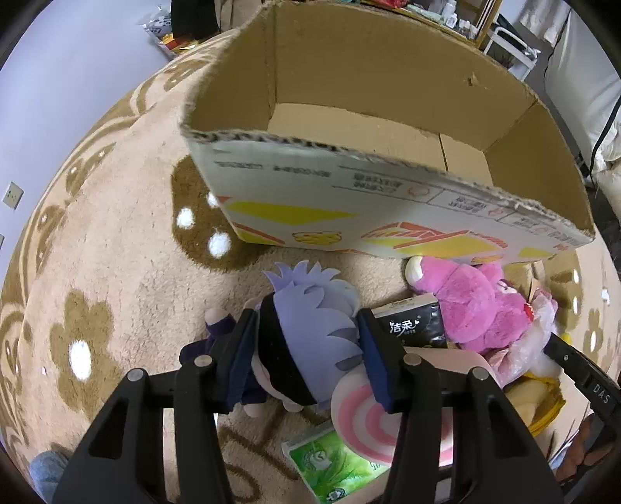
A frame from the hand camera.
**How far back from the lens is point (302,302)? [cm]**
11.1 centimeters.

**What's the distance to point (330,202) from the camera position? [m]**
0.090 meters.

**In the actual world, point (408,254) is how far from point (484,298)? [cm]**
6.1 centimeters.

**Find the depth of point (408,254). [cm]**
15.1 centimeters.

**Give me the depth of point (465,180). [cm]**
6.1 centimeters.

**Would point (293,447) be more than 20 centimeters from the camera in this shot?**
No.

